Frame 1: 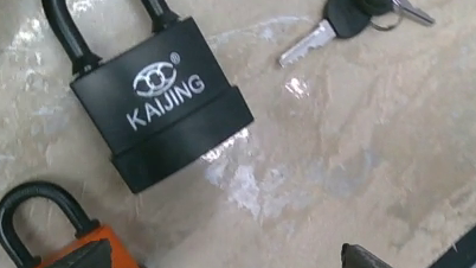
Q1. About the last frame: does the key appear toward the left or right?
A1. right

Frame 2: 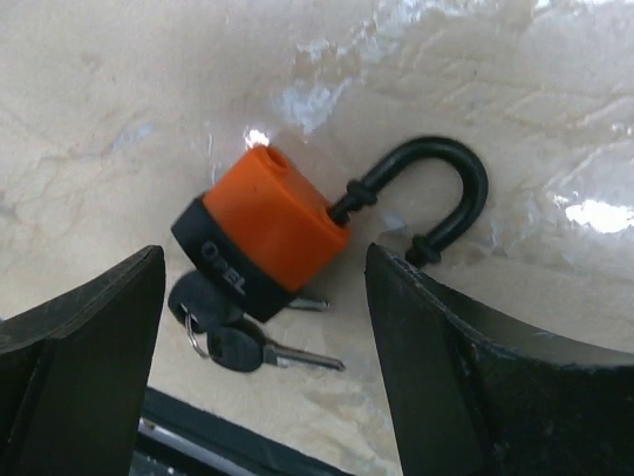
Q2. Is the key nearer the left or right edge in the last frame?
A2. left

